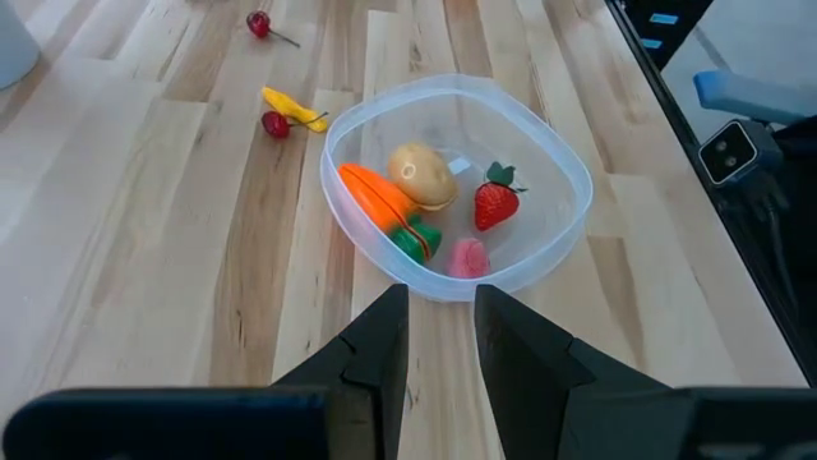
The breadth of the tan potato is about 36 millimeters.
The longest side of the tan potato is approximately 56 millimeters.
